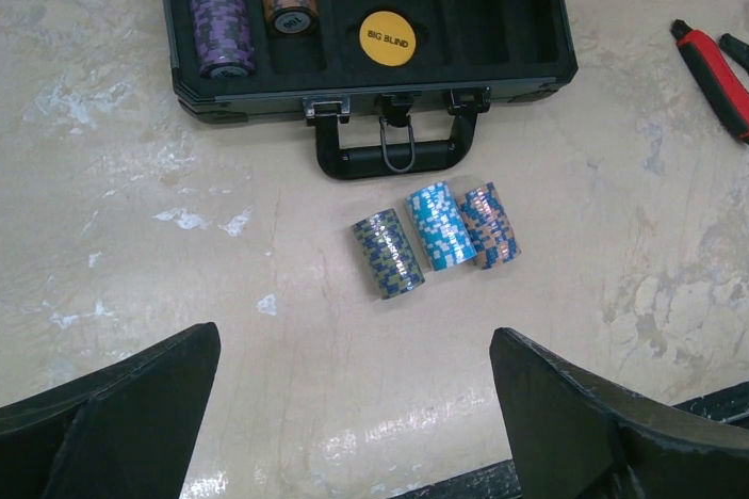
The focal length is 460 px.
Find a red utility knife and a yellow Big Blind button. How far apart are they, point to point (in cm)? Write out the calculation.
Red utility knife: pixel (738, 111), depth ≈ 48.9 cm
Yellow Big Blind button: pixel (388, 37), depth ≈ 37.8 cm
Offset across the image ≈ 38.0 cm
Depth offset = 48.9 − 37.8 = 11.1 cm
Distance = √(offset across the image² + depth offset²) = √(38.0² + 11.1²) = 39.6 cm
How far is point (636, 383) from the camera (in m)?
0.46
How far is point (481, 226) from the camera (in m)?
0.39
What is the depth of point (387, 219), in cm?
36.4
